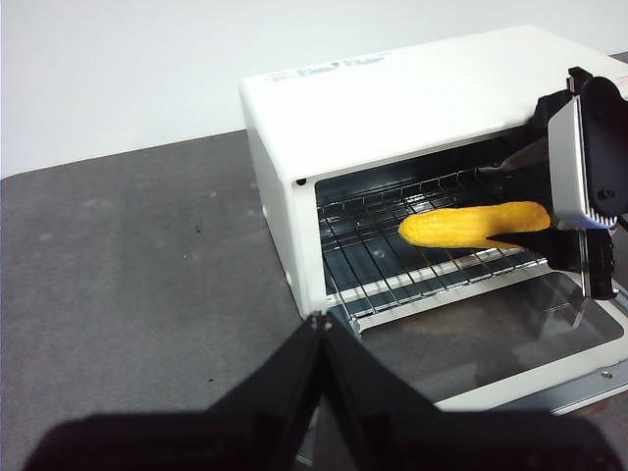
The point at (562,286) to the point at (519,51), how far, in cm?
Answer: 25.0 centimeters
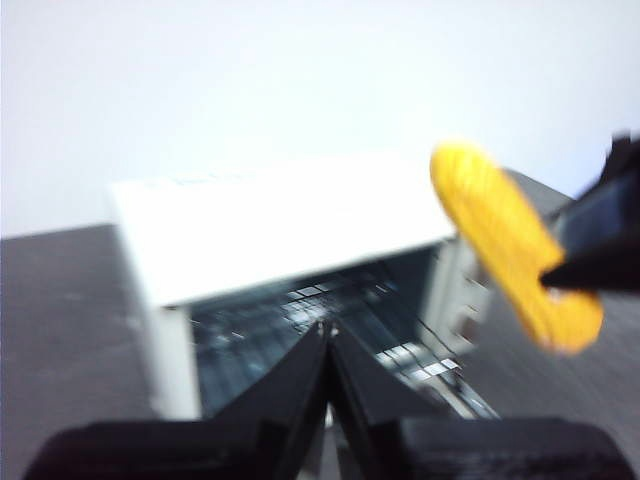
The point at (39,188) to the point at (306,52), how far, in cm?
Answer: 48.1 centimeters
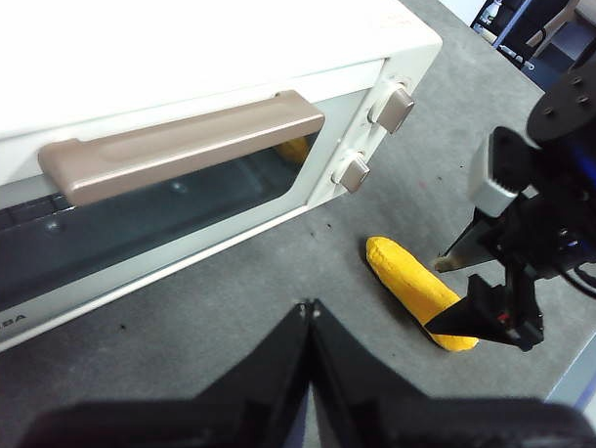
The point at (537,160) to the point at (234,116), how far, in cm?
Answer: 19.8 centimeters
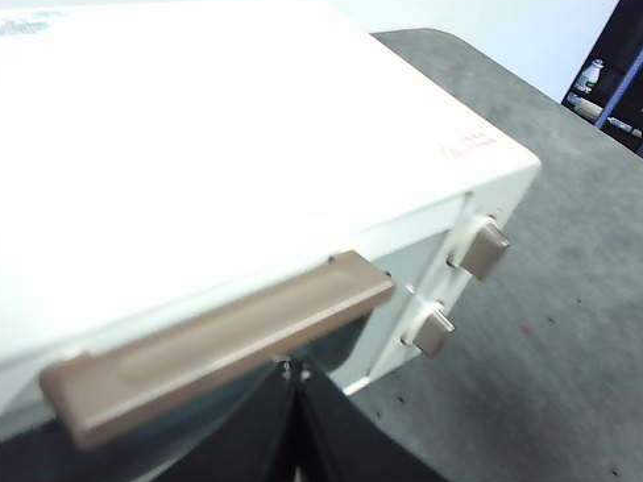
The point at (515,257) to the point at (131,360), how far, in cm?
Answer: 51.1 centimeters
